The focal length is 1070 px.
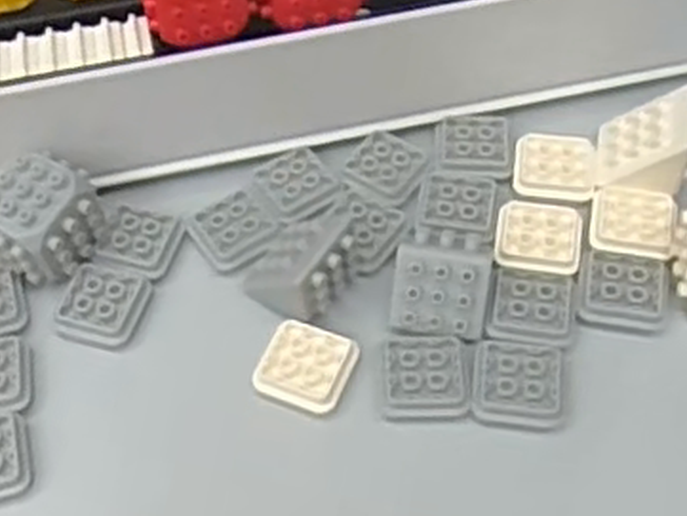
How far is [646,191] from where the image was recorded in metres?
0.372

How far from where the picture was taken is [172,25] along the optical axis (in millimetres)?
346

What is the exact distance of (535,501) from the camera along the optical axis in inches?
12.23

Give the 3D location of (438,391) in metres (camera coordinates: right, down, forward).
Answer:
(0.029, 0.040, 0.329)

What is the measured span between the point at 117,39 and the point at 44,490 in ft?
0.502

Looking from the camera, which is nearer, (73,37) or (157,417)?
(157,417)

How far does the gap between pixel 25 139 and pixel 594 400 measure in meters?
0.206

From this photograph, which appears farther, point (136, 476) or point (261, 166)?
point (261, 166)

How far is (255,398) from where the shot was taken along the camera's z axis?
333 mm

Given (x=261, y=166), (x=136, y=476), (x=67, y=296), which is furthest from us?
(x=261, y=166)

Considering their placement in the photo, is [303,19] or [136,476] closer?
[136,476]

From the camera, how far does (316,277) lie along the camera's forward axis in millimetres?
332

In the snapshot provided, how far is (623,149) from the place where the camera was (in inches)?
14.75

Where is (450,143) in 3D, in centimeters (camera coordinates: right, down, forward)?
(3.8, -4.1, 38.8)

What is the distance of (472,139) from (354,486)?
0.138 m

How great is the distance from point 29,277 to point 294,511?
12.2 centimetres

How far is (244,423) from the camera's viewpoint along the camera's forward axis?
0.328 metres

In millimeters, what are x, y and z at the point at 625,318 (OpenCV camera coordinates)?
(89, 19, 345)

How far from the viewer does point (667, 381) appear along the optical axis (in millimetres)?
335

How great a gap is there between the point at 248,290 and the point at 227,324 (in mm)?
15

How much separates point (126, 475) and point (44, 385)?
4.3 centimetres

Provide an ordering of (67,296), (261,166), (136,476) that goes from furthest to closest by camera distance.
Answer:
(261,166), (67,296), (136,476)

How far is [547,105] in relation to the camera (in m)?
0.400
